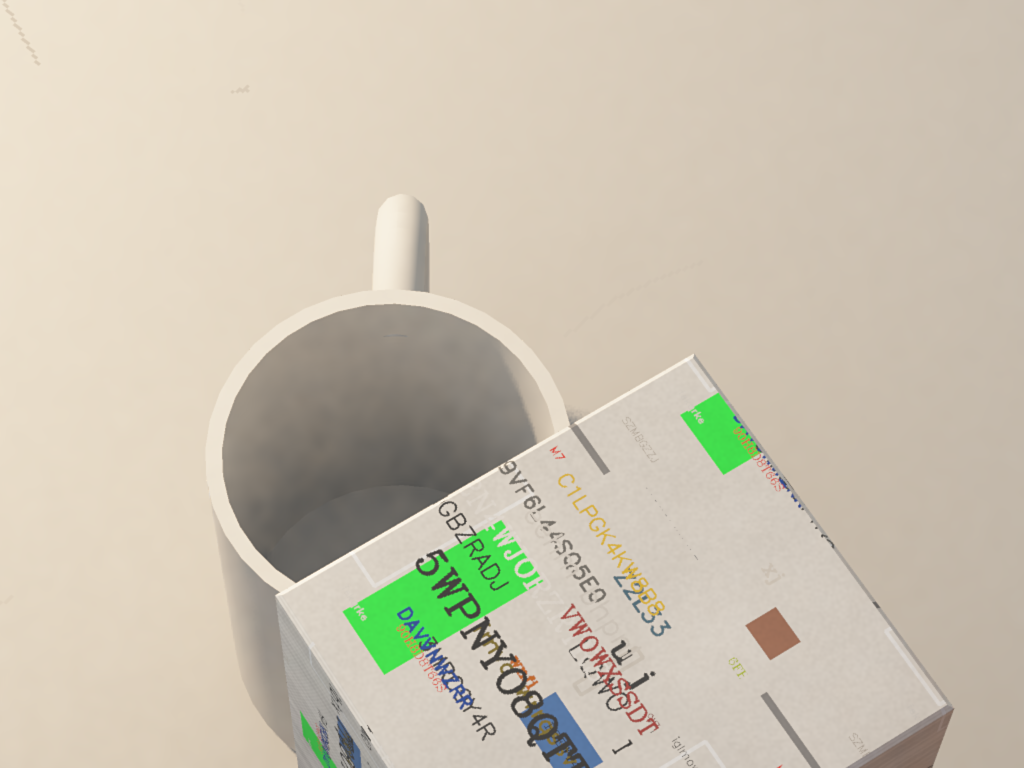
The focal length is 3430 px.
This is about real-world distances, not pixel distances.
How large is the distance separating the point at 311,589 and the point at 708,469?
6.0cm

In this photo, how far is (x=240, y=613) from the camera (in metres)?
0.65

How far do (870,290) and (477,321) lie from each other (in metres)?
0.13

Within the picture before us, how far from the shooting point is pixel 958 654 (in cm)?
69.9

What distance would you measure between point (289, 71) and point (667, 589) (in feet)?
0.96

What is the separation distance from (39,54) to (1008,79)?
21.4 centimetres

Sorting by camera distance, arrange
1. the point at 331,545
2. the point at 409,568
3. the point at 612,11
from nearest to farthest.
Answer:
the point at 409,568, the point at 331,545, the point at 612,11

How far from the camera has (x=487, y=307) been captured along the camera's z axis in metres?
0.73

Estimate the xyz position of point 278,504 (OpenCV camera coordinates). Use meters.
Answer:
(-0.047, 0.024, 0.689)

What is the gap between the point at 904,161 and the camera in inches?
29.48

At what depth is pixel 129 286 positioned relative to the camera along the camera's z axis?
2.406ft

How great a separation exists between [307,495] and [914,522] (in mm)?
126

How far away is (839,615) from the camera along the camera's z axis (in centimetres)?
48.8

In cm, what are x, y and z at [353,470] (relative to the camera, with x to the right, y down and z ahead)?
(-3.2, 1.8, 69.9)

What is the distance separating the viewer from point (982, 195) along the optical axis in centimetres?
74.5

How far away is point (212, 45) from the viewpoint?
0.76m

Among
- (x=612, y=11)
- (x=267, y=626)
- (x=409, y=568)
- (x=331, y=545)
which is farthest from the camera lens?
(x=612, y=11)

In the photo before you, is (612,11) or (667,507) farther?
(612,11)

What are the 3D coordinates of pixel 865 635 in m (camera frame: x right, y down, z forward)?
(0.050, 0.036, 0.487)

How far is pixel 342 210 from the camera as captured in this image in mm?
742

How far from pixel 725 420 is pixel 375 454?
0.20m

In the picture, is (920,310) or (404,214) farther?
(920,310)
